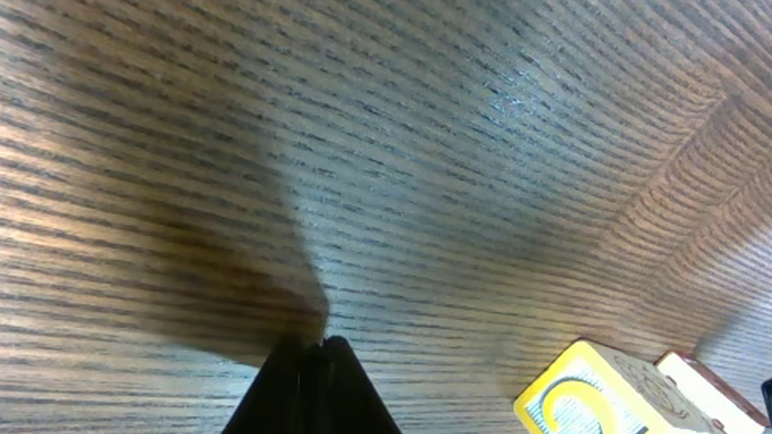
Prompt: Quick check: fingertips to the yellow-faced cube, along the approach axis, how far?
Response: around 19mm

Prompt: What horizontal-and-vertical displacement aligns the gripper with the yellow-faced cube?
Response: 73mm right / 37mm down

